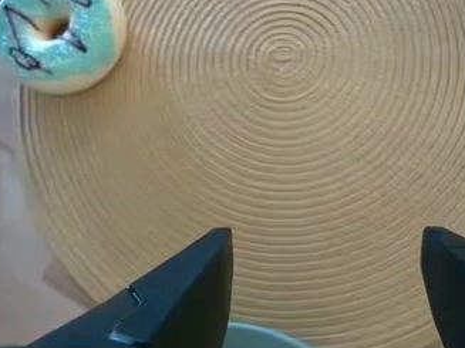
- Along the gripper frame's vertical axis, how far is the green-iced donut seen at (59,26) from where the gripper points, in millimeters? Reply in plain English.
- The TCP, moving up or down in the gripper frame to center on the green-iced donut seen at (59,26), needs to go 42 mm up.
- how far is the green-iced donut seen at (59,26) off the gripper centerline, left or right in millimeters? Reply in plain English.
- Roughly 160 mm left for the green-iced donut seen at (59,26).
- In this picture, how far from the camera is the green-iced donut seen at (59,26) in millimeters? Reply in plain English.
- Around 293 mm.
